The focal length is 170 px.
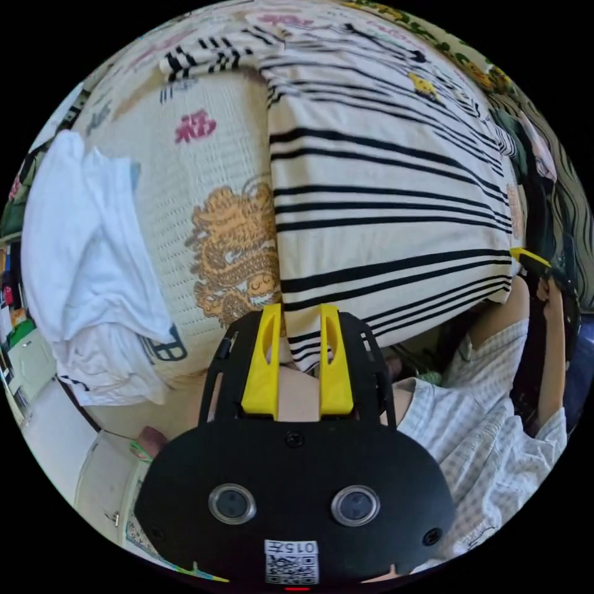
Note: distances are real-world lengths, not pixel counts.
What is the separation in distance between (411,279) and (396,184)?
0.438 ft

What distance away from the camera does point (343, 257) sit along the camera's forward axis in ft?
0.627

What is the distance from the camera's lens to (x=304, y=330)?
0.210 m

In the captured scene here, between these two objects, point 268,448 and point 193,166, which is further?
point 193,166

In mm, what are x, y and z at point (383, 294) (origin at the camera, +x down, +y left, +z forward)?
(-12, -112, 218)

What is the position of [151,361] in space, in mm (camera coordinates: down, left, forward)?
(83, 214, 183)

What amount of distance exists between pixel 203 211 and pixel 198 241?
0.033 m

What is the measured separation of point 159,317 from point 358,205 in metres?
0.266

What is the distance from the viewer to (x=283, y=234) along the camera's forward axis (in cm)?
17.2

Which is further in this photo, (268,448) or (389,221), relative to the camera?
(389,221)

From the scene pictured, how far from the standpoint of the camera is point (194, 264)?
0.539ft

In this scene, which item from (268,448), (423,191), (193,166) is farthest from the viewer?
(423,191)

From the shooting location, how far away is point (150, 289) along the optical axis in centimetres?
15.5

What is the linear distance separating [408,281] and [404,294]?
0.019 meters

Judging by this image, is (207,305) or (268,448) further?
(207,305)

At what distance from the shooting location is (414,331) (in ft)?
0.876

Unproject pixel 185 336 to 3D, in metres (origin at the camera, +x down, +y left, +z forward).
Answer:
(0.042, 0.143, 0.184)

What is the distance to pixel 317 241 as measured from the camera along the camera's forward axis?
18.0cm

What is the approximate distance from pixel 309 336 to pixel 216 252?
14.6 centimetres

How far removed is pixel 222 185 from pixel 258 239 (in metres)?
0.073

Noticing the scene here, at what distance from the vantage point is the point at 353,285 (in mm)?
205

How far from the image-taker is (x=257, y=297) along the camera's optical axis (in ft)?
0.628

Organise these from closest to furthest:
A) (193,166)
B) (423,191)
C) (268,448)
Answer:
(268,448)
(193,166)
(423,191)
